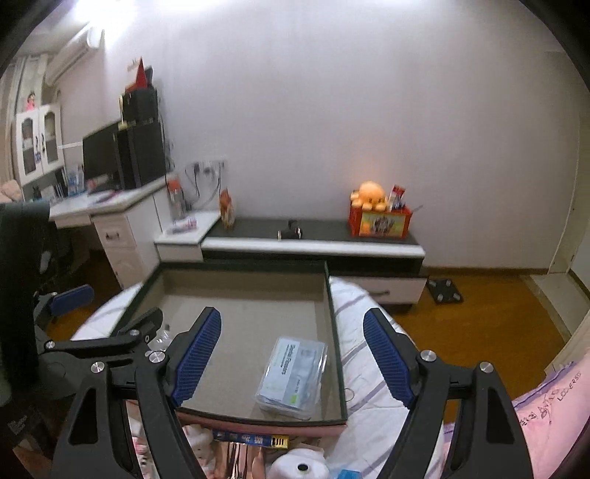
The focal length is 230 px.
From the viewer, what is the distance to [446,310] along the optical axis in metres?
1.199

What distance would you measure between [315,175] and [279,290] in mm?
1045

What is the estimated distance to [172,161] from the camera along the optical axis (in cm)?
125.2

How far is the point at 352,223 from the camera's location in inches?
48.98

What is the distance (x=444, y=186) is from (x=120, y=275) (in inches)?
83.50

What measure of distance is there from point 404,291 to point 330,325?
3.492 ft

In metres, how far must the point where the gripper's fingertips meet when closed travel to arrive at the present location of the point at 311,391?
0.121

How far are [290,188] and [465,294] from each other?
147.8cm

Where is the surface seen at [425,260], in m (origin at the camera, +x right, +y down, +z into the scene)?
(1.004, 0.058, 1.485)

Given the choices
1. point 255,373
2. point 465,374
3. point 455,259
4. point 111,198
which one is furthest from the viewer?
point 455,259

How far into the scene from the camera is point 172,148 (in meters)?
1.206

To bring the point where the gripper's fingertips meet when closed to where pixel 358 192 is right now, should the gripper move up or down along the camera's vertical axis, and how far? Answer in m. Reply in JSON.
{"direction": "up", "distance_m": 0.359}

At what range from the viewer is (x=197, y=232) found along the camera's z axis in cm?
117.5

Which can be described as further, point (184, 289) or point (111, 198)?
point (111, 198)

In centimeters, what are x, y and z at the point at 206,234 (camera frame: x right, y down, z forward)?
(-47.4, -10.1, 121.8)

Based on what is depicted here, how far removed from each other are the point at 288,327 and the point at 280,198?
1.131 m

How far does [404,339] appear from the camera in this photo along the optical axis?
82 mm

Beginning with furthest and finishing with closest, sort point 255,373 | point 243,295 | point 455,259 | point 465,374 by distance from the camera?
point 455,259 → point 243,295 → point 255,373 → point 465,374

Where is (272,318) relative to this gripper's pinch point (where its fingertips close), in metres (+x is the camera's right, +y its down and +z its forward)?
(-0.028, 0.059, 0.192)

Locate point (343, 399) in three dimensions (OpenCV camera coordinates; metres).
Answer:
(0.047, 0.131, 0.168)

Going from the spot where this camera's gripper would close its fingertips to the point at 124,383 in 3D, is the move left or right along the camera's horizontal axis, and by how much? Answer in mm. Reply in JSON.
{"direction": "left", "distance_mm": 62}

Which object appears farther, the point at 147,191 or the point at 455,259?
the point at 455,259

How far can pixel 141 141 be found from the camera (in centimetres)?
93.8

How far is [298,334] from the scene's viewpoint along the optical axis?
0.295 m

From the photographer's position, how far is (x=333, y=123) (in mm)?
1097

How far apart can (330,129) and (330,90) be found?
0.237 meters

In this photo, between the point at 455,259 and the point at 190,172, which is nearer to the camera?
the point at 190,172
